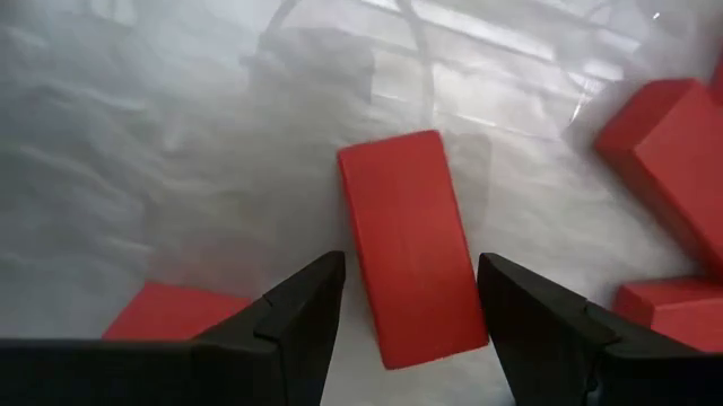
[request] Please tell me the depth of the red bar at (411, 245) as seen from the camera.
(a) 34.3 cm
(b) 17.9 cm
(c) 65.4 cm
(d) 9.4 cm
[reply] d
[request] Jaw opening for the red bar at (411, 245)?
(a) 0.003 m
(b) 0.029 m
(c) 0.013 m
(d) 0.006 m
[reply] b
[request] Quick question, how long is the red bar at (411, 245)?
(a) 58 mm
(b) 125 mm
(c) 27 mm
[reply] a
